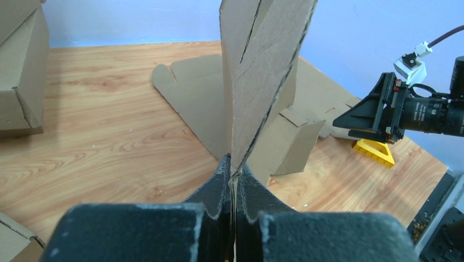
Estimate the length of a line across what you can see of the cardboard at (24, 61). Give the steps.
Physical size ≈ 16.5 cm
Edges: (24, 22), (24, 135)
Size in the image = 135 - 22 = 113 px
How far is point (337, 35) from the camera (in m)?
0.816
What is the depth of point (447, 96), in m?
0.359
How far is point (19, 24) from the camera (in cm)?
33.1
